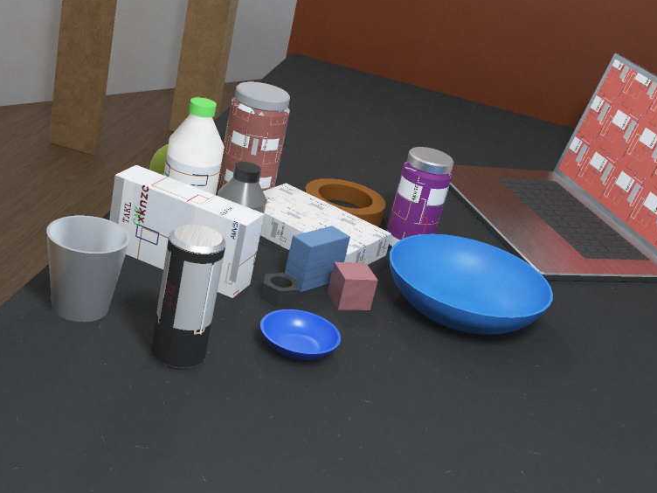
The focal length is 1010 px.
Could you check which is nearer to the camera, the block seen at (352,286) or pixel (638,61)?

block seen at (352,286)

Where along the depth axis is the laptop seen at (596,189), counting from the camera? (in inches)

62.8

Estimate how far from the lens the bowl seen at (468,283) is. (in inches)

49.3

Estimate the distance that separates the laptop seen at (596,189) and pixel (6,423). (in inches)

41.1

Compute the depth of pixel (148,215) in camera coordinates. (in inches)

44.3

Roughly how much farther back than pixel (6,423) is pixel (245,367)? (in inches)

5.9

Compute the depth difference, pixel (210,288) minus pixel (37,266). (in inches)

-75.2

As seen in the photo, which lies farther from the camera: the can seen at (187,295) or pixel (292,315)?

pixel (292,315)

